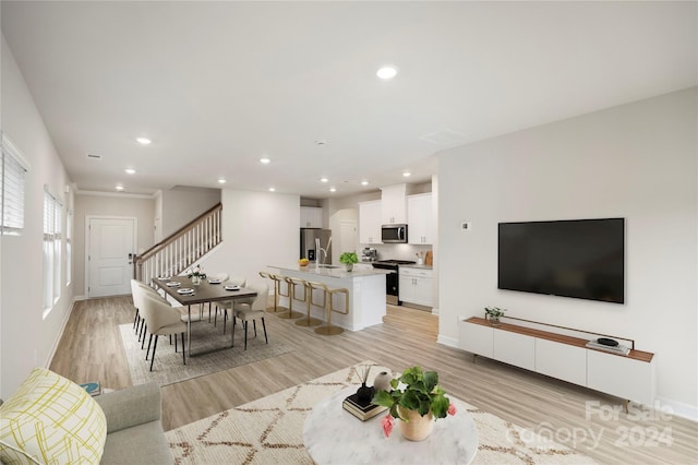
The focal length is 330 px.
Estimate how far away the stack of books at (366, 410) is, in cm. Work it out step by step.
Edge pixels: (343, 398), (380, 414)
Physical size: about 23.7 cm
Size in the image = sqrt((380 - 343)^2 + (414 - 398)^2) = 40 px
Depth = focal length * physical size / size in the image = 330 * 23.7 / 40 = 195.5 cm
